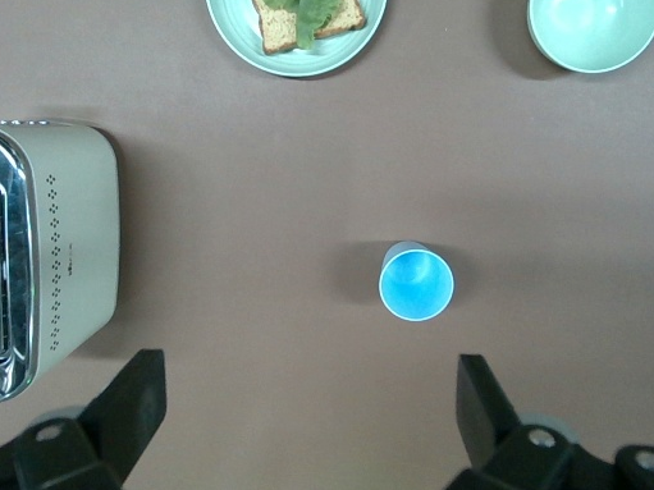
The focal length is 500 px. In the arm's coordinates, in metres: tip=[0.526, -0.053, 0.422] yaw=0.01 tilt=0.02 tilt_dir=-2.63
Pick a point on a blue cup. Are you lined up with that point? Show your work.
Blue cup: pixel (417, 284)
Going straight down, the gripper lands at: (342, 210)
Offset right in the image ≈ 0.087 m
Offset up in the image ≈ -0.087 m
Image right, in the arm's axes = (cos(yaw), sin(yaw)) = (cos(0.01), sin(0.01)) = (1.000, 0.010)
Image up, in the arm's axes = (-sin(yaw), cos(yaw)) = (-0.010, 1.000)
Move = offset right × image right + offset up × image up = 0.087 × (1.000, 0.010) + (-0.087) × (-0.010, 1.000) = (0.088, -0.086) m
Goal = tip + move = (0.526, -0.053) + (0.088, -0.086) = (0.614, -0.139) m
Length of the move = √(0.088² + (-0.086)²) = 0.123 m
Lined up (within 0.02 m)? 0.123 ≥ 0.02, so no
